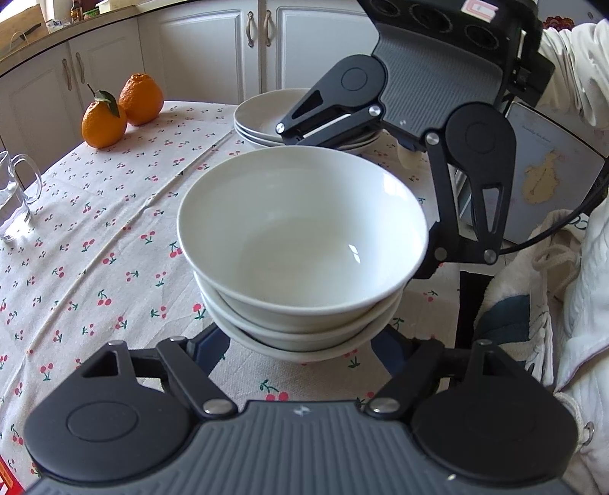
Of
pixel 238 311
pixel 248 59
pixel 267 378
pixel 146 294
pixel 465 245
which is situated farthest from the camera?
pixel 248 59

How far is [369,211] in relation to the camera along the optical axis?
149 mm

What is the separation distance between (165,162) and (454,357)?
0.352 m

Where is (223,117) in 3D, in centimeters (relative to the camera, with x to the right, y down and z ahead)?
(-12.2, -21.7, 39.6)

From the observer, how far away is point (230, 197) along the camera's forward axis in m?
0.146

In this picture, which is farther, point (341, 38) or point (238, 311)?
point (341, 38)

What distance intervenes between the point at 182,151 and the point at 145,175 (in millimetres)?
62

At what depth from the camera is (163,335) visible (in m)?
0.173

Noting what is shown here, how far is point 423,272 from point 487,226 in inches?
1.77

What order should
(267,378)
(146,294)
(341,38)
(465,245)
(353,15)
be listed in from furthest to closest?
(341,38), (353,15), (146,294), (267,378), (465,245)

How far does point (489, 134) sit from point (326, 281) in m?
0.120

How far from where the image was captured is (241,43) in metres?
0.792

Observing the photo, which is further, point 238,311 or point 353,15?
point 353,15

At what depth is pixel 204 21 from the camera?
0.745 m

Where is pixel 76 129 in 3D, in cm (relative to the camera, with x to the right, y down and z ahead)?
(-91.0, -51.2, 78.9)

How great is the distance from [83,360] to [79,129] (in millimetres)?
1154

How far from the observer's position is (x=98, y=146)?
33.4 centimetres

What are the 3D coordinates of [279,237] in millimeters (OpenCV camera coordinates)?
(-13, -10, 161)

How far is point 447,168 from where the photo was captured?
13.1 cm

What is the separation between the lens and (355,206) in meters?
0.154

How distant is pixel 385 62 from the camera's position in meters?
0.139

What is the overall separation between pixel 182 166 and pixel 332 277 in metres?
0.249

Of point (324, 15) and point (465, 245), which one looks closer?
point (465, 245)
